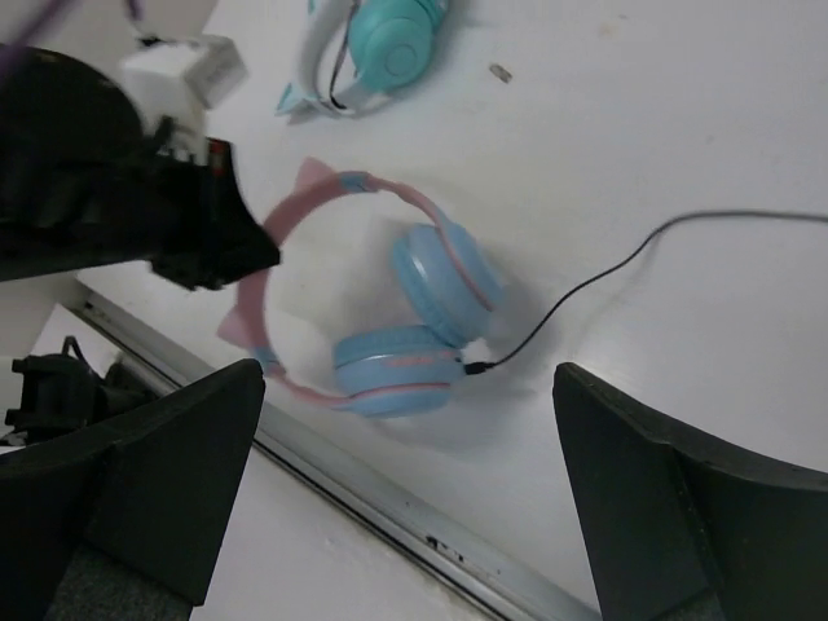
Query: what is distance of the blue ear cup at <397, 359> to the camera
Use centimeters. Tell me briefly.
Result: Roughly 33 cm from the viewpoint.
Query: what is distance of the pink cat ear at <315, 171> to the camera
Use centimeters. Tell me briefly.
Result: Roughly 42 cm from the viewpoint.
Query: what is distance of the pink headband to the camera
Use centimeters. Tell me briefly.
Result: Roughly 40 cm from the viewpoint.
